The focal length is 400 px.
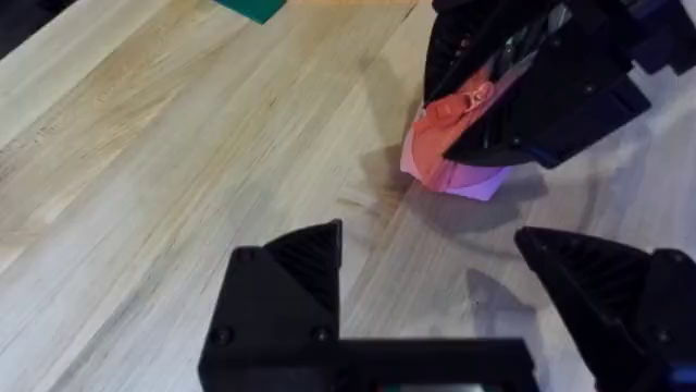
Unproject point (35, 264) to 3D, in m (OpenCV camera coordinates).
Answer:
(-0.233, 0.048, 0.298)

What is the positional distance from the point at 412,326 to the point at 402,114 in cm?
18.1

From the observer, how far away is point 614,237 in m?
0.299

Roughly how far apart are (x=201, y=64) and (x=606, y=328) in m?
0.378

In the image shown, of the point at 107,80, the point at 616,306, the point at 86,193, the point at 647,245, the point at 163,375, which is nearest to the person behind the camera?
the point at 616,306

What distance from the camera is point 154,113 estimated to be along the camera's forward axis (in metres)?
0.357

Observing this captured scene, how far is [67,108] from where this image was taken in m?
0.362

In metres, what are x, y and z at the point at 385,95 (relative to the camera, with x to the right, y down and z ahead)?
(0.037, -0.096, 0.362)

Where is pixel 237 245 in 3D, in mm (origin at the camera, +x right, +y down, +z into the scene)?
(-82, 34, 302)

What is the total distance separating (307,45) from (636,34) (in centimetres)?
29.2

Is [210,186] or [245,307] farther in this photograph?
[210,186]

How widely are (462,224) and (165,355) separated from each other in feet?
0.760

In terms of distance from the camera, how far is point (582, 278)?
0.534 ft

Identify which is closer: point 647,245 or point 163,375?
point 163,375

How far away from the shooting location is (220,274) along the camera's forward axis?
29.1cm

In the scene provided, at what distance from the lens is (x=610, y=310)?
0.144 m

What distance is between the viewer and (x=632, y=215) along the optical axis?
30.7 cm

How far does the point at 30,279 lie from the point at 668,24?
40.4 cm

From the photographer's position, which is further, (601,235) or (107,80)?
(107,80)

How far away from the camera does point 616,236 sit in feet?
0.984

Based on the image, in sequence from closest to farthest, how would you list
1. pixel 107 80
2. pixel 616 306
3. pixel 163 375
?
pixel 616 306, pixel 163 375, pixel 107 80

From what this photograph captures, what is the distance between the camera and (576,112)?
0.179 metres

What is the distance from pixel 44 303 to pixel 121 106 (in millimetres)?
178
